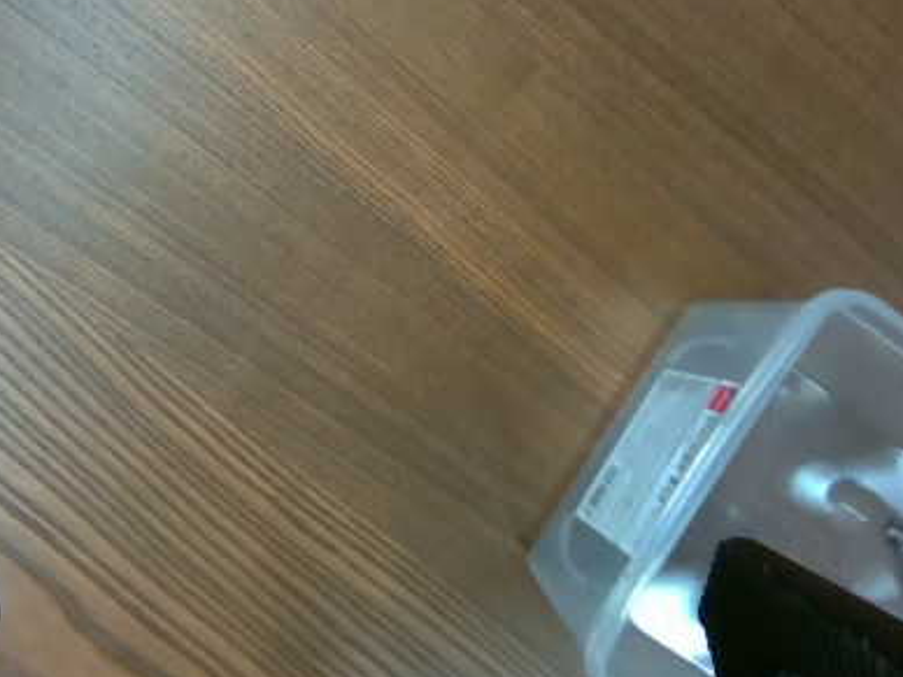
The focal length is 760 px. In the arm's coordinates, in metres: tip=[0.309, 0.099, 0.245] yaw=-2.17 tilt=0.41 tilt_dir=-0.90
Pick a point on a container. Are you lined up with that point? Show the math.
Container: at (806, 431)
Where the gripper would land: (284, 347)
Error right in the picture ≈ 0.272 m
Error up in the picture ≈ -0.047 m
Picture right, in the arm's axes = (cos(yaw), sin(yaw)) = (cos(-2.17), sin(-2.17)) = (-0.564, -0.826)
Picture up, in the arm's axes = (-sin(yaw), cos(yaw)) = (0.826, -0.564)
Move = error right × picture right + error up × picture up = 0.272 × (-0.564, -0.826) + (-0.047) × (0.826, -0.564) = (-0.192, -0.198) m
Target = tip + move = (0.309, 0.099) + (-0.192, -0.198) = (0.117, -0.099) m
Distance to move = √((-0.192)² + (-0.198)²) = 0.276 m
Lined up (within 0.02 m)? 0.276 ≥ 0.02, so no
